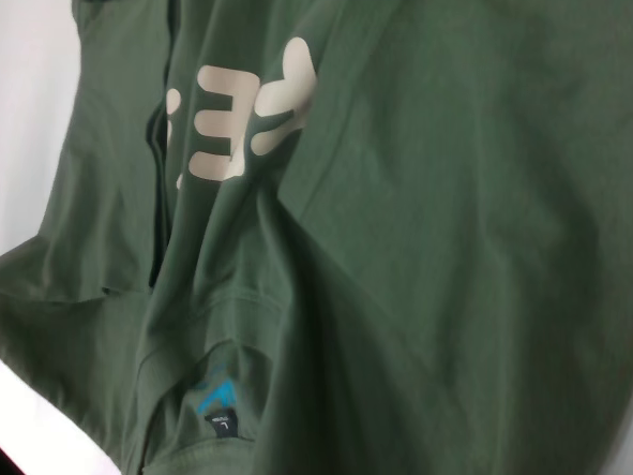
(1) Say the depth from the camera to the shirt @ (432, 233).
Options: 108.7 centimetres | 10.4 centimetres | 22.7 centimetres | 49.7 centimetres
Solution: 22.7 centimetres
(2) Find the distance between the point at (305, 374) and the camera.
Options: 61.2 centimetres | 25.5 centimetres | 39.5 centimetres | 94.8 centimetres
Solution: 25.5 centimetres
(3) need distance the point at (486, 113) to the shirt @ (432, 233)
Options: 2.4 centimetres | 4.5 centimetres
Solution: 4.5 centimetres
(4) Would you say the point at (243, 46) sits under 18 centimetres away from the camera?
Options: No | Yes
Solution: No
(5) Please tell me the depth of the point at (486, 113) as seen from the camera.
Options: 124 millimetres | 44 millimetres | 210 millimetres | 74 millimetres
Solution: 210 millimetres
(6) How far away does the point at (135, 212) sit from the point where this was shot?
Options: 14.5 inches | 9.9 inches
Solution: 14.5 inches
